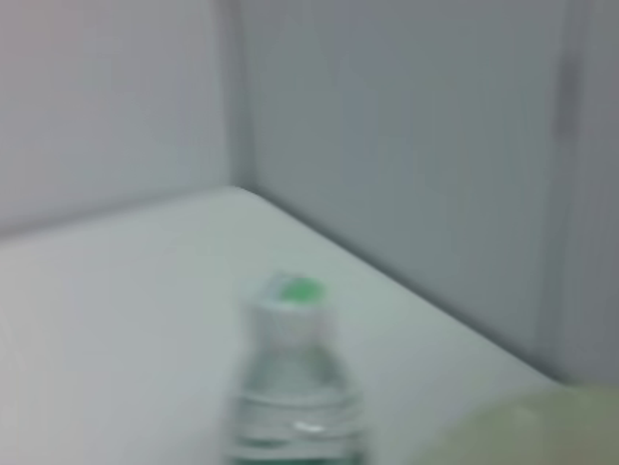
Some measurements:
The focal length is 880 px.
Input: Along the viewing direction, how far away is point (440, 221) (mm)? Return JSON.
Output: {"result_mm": 660}
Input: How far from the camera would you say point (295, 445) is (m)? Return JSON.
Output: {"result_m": 0.343}
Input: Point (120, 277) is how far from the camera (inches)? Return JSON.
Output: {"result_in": 28.6}
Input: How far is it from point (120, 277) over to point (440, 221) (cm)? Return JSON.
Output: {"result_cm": 26.2}
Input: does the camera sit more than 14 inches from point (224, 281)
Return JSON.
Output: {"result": true}
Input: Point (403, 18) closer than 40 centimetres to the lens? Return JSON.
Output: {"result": false}
